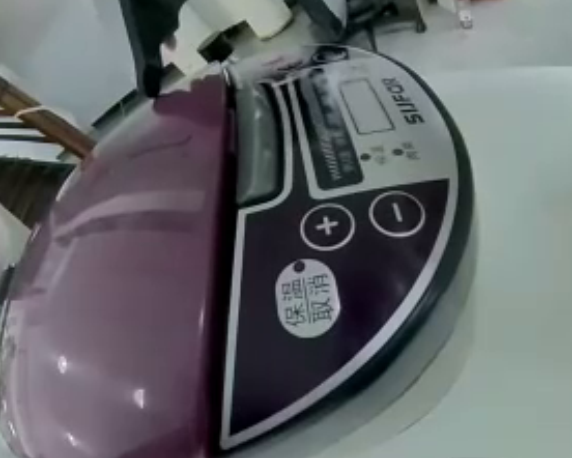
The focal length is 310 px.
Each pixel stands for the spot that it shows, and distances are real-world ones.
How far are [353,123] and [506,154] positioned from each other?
0.938 feet

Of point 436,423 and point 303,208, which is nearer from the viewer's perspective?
point 303,208

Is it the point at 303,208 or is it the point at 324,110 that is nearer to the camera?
the point at 303,208

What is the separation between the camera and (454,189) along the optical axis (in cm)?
9.0

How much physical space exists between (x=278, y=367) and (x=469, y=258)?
0.07 metres

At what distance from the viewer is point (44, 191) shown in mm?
2648

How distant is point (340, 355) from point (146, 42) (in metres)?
0.20

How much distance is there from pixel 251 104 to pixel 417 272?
0.339 feet

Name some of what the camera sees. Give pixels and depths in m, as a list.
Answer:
- glossy domed maroon lid (117, 357): 0.080 m
- bare white desk (521, 316): 0.219 m

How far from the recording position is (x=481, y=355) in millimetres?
217

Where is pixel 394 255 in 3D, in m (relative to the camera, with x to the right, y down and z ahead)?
(0.029, 0.006, 0.082)

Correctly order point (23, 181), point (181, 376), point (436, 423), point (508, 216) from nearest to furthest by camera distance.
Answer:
1. point (181, 376)
2. point (436, 423)
3. point (508, 216)
4. point (23, 181)

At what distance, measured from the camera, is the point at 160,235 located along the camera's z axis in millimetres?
98

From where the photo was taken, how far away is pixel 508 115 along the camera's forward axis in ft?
1.08

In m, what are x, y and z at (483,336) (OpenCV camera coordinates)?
(0.167, 0.081, 0.225)

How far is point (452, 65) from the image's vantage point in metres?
1.54

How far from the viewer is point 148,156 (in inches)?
4.88

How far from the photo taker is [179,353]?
0.259 feet
